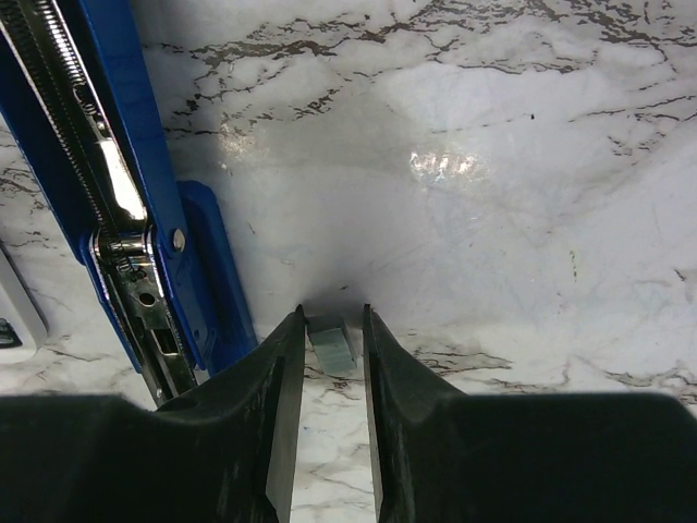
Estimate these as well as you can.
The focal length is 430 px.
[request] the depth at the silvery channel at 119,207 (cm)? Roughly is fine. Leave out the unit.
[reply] 10
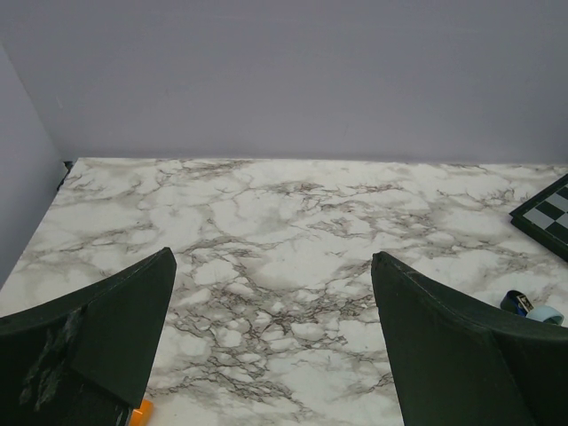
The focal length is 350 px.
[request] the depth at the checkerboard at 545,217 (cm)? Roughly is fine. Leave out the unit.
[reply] 55
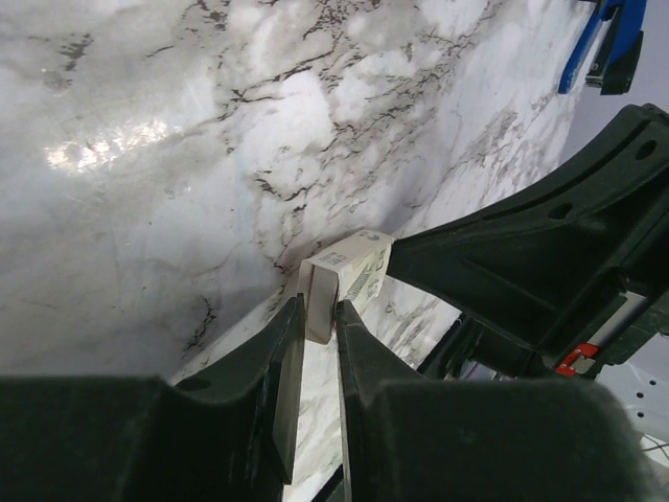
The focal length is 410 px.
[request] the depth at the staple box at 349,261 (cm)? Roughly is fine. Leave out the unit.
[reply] 16
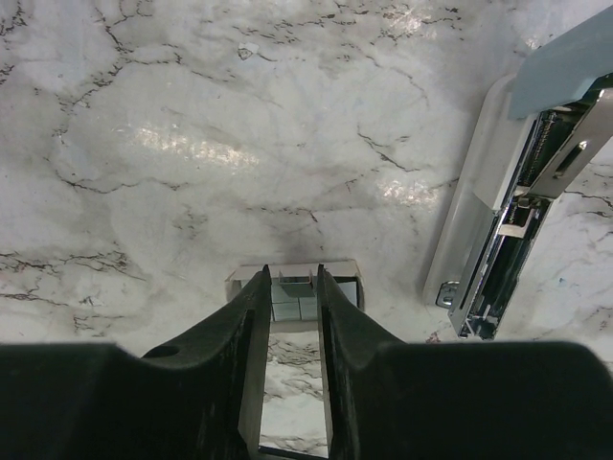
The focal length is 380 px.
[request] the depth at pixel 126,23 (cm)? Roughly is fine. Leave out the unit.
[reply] 13
